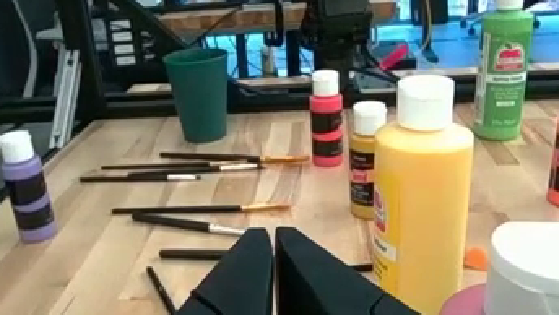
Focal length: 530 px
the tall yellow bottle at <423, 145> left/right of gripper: right
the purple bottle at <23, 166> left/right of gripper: left
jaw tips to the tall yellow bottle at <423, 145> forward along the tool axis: 6 inches
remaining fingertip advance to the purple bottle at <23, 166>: 13 inches
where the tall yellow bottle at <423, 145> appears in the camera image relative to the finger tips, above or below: above
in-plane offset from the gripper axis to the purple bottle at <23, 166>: left 8 inches; down 4 inches
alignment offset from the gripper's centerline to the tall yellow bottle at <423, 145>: right 3 inches; down 1 inch
